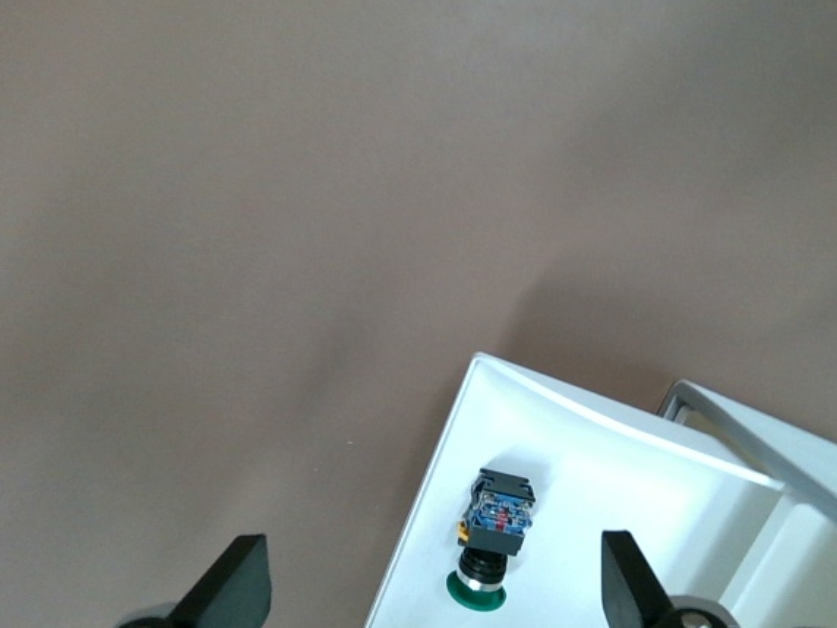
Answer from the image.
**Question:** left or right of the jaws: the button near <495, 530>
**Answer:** Right.

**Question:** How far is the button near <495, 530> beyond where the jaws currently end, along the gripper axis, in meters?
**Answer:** 0.16 m.

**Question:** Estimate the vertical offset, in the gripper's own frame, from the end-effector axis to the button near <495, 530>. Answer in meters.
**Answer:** Down by 0.07 m.

